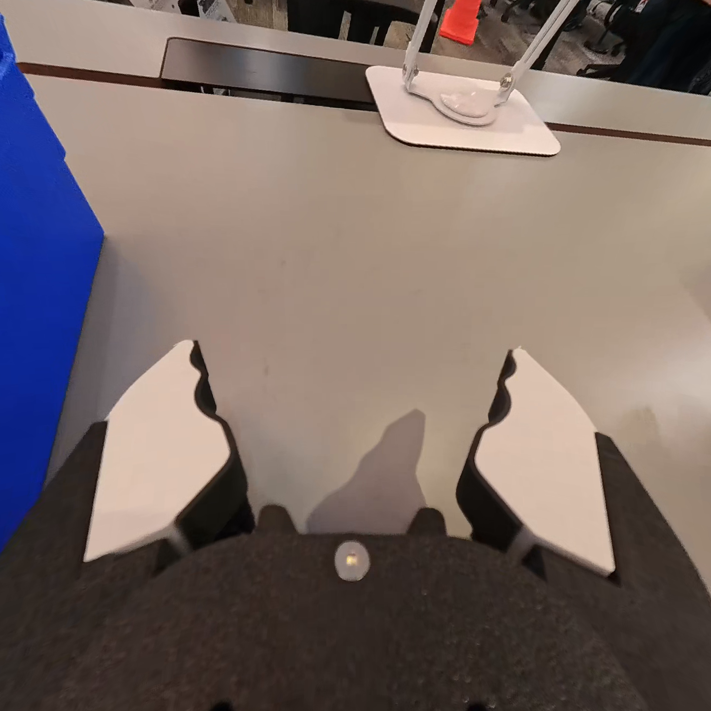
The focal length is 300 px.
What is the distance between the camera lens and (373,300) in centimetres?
21.8

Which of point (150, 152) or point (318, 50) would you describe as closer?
point (150, 152)

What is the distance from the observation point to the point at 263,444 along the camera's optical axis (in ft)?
0.531

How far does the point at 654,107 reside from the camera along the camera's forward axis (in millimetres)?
487

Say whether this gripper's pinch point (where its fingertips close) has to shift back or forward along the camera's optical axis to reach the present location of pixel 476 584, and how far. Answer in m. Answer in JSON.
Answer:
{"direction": "back", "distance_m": 0.097}

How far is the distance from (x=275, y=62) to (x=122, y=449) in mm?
466

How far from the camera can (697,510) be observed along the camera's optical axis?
0.608 feet

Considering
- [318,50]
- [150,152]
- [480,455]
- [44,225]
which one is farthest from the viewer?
[318,50]

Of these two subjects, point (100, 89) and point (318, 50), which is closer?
point (100, 89)

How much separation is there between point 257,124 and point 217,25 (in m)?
0.214

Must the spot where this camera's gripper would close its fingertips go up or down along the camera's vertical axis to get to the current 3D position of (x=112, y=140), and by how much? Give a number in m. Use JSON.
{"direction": "up", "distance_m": 0.169}

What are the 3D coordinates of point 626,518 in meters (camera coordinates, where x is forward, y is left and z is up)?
(0.060, -0.055, -0.033)

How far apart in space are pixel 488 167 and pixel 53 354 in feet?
1.306

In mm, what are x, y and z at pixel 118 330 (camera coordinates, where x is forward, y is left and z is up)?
(177, 140, 15)

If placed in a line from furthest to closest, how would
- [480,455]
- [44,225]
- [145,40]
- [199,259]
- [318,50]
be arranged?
[318,50]
[145,40]
[199,259]
[44,225]
[480,455]

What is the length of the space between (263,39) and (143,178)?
295 mm

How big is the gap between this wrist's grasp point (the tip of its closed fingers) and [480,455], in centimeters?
8.5

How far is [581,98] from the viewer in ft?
1.499

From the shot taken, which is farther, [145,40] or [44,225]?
[145,40]

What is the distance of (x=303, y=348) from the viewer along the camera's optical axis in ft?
0.628

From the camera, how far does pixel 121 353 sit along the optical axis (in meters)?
0.171

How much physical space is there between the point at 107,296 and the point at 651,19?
2997 mm

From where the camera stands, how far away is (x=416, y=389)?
0.192 meters

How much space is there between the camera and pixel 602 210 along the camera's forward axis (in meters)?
0.324

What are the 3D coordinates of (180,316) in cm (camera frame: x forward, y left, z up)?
(18.7, 11.0, 2.4)

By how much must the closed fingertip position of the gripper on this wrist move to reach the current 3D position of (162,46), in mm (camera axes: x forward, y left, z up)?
(183, 210, 329)

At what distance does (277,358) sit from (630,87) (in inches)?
30.43
